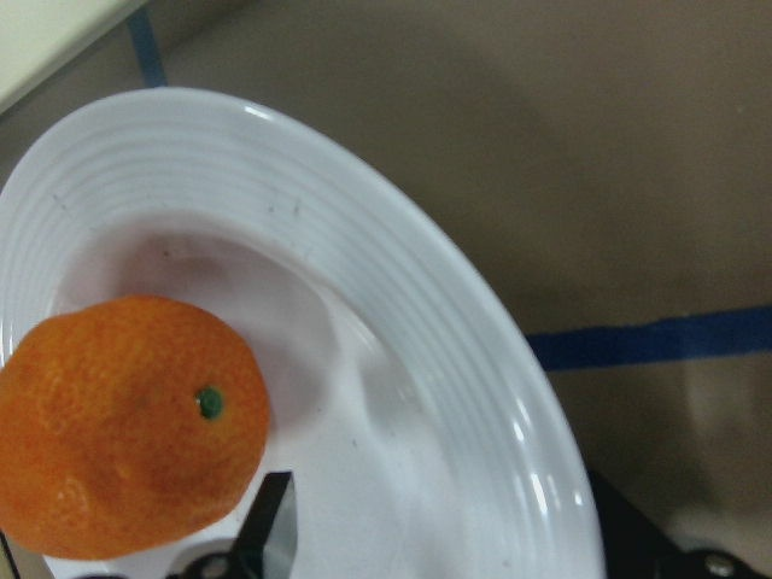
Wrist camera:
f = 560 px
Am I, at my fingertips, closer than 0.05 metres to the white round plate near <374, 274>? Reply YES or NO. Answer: NO
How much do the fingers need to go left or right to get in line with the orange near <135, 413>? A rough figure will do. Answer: Left by 0.07 metres
